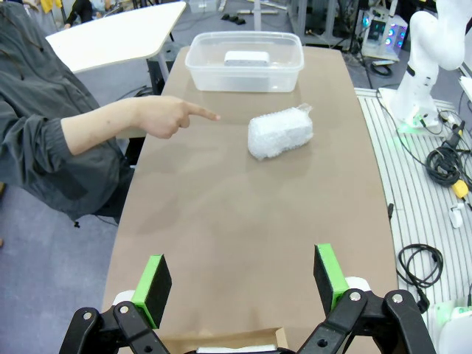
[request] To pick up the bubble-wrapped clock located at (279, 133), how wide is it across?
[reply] 91 mm
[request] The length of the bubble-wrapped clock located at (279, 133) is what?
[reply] 154 mm
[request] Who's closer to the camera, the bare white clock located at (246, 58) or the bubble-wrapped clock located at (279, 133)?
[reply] The bubble-wrapped clock
